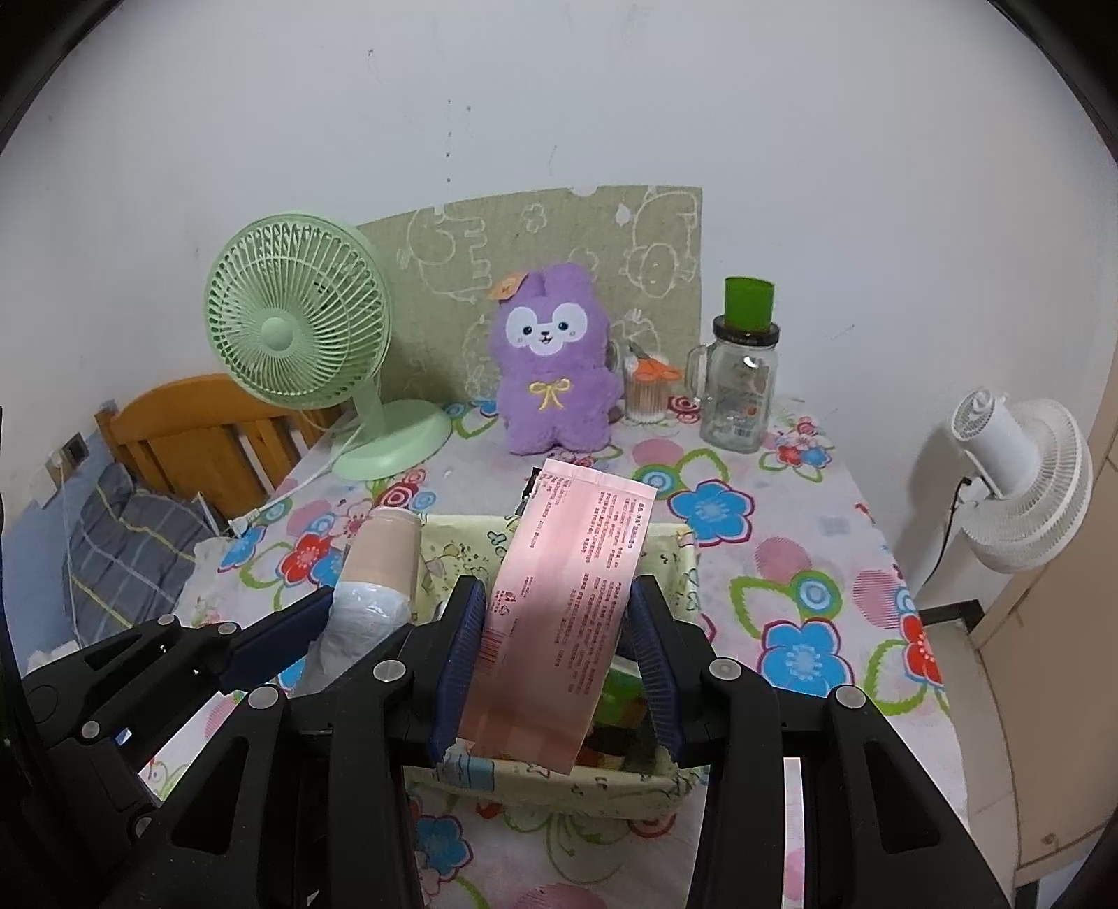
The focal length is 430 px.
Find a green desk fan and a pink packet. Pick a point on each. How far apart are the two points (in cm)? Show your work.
Green desk fan: at (297, 295), depth ≈ 30.9 cm
Pink packet: at (560, 591), depth ≈ 11.7 cm
Gap across the image ≈ 30.3 cm
Depth gap = 30.9 − 11.7 = 19.2 cm
Straight-line distance = √(gap across the image² + depth gap²) = √(30.3² + 19.2²) = 35.9 cm
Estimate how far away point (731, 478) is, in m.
0.417
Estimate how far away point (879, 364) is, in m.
0.482
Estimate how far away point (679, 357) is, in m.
0.535
